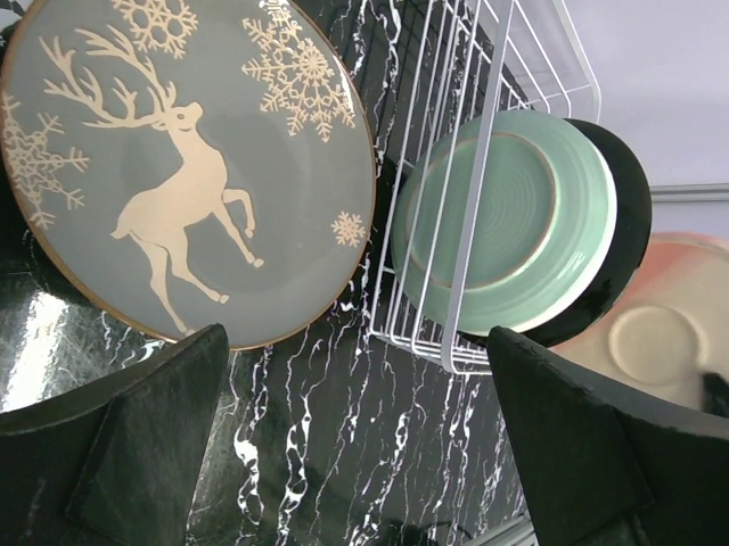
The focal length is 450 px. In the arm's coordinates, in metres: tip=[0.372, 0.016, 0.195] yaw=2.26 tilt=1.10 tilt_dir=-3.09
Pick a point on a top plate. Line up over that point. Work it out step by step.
Top plate: pixel (188, 142)
Going straight down, the gripper lands at: (176, 300)
Offset right in the image ≈ 0.013 m
Offset up in the image ≈ 0.085 m
Image right, in the arm's axes = (cos(yaw), sin(yaw)) = (cos(2.26), sin(2.26)) = (-0.636, 0.772)
Image up, in the arm's axes = (-sin(yaw), cos(yaw)) = (-0.772, -0.636)
Move = offset right × image right + offset up × image up = 0.013 × (-0.636, 0.772) + 0.085 × (-0.772, -0.636) = (-0.074, -0.044) m
Target = tip + move = (0.372, 0.016) + (-0.074, -0.044) = (0.298, -0.028) m
Length of the move = √((-0.074)² + (-0.044)²) = 0.086 m
Lined up before moving (within 0.02 m)? 0.086 ≥ 0.02, so no
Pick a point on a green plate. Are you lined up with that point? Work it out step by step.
Green plate: pixel (545, 226)
Going straight down, the gripper lands at: (176, 300)
Offset right in the image ≈ 0.227 m
Offset up in the image ≈ 0.046 m
Image right, in the arm's axes = (cos(yaw), sin(yaw)) = (cos(2.26), sin(2.26)) = (-0.636, 0.772)
Image up, in the arm's axes = (-sin(yaw), cos(yaw)) = (-0.772, -0.636)
Move = offset right × image right + offset up × image up = 0.227 × (-0.636, 0.772) + 0.046 × (-0.772, -0.636) = (-0.180, 0.146) m
Target = tip + move = (0.372, 0.016) + (-0.180, 0.146) = (0.192, 0.162) m
Length of the move = √((-0.180)² + 0.146²) = 0.232 m
Lined up (within 0.02 m)? 0.232 ≥ 0.02, so no
